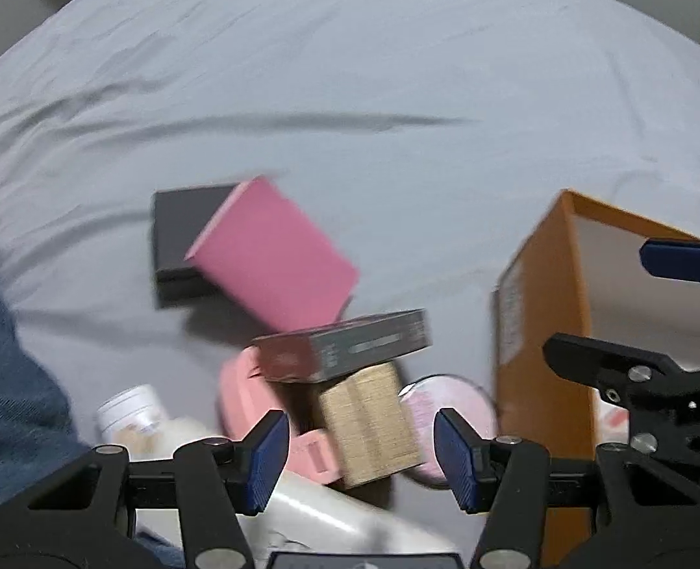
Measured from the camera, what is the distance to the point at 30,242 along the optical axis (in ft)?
0.89

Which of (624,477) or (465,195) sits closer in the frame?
(624,477)

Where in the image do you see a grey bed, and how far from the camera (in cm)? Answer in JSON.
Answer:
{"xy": [362, 67], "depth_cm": 40.7}

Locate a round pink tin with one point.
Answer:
(449, 401)

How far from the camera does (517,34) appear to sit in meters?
0.51

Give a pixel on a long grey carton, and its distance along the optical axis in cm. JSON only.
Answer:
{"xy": [346, 351], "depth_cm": 20.6}

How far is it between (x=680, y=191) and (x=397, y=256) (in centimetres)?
31.3

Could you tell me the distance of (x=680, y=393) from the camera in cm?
11.9

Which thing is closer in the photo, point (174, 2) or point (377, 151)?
point (377, 151)

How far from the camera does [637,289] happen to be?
0.893ft

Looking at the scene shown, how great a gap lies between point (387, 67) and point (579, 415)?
35.0 cm

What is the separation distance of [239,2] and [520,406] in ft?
1.63

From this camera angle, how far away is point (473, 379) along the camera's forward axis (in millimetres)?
265

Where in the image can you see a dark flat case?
(180, 242)

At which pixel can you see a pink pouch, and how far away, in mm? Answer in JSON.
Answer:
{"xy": [275, 258], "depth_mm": 248}

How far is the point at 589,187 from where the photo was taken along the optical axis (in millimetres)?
361

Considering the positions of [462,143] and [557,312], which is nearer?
[557,312]

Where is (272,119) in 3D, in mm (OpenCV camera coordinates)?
(-59, -124, 347)

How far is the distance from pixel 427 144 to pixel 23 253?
11.77 inches

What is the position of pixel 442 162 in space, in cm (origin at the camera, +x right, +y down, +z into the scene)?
(6.8, -9.1, 34.8)

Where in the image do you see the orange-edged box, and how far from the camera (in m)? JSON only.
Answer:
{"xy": [530, 327], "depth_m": 0.240}

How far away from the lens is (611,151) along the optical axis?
1.304ft

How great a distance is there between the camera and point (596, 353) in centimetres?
15.5
